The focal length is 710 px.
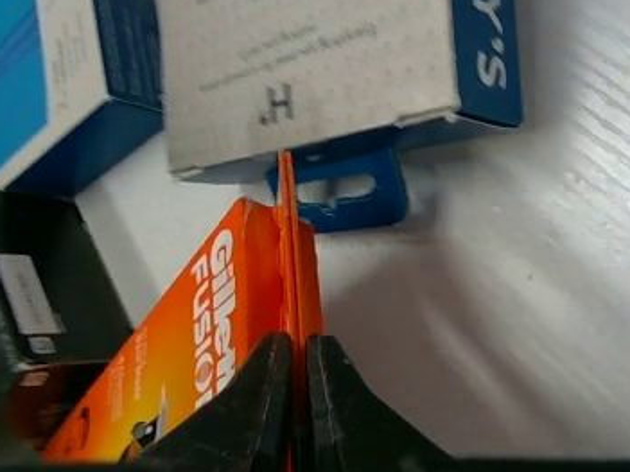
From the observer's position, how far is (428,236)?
210mm

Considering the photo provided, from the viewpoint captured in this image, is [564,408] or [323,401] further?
[564,408]

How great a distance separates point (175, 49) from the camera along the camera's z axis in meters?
0.23

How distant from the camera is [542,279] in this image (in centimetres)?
18.7

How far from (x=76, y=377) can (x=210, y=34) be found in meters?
0.14

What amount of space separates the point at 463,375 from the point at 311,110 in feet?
0.28

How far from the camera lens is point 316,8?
191 millimetres

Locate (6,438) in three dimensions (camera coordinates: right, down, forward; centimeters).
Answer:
(-11.9, 7.8, 26.8)

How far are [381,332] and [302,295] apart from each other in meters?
0.07

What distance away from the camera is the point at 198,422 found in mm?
92

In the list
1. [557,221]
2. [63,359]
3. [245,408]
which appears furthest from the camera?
[63,359]

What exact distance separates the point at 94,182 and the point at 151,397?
148 millimetres

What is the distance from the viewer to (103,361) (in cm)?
27.0

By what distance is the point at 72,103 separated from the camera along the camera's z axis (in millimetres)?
279

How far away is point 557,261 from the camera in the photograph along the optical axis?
18.5 centimetres

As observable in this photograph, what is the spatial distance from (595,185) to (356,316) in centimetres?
8.2

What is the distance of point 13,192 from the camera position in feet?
1.02

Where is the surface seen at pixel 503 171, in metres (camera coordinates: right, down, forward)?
(0.052, -0.018, 0.197)

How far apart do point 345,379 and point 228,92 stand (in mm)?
128

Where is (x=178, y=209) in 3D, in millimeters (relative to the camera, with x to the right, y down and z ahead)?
(-55, -11, 284)

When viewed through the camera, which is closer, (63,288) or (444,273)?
(444,273)

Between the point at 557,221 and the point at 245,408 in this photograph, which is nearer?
the point at 245,408

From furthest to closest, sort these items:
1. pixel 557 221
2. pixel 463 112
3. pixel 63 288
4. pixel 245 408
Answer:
pixel 63 288
pixel 557 221
pixel 463 112
pixel 245 408
